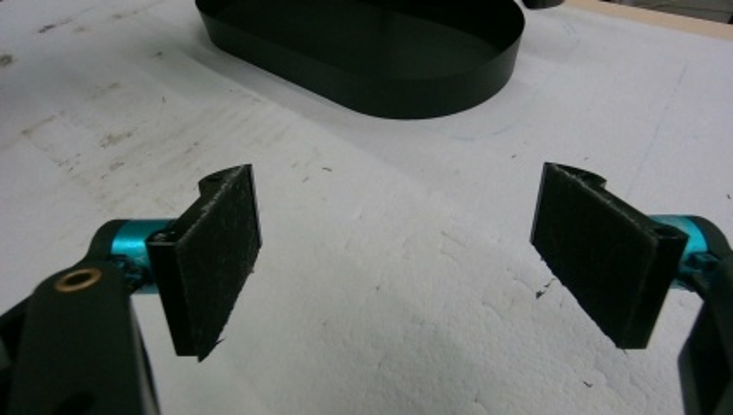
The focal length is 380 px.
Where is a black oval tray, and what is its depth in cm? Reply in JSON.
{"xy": [400, 57], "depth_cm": 28.7}
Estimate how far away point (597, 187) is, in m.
0.089
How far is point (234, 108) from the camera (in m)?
0.266
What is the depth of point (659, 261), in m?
0.070
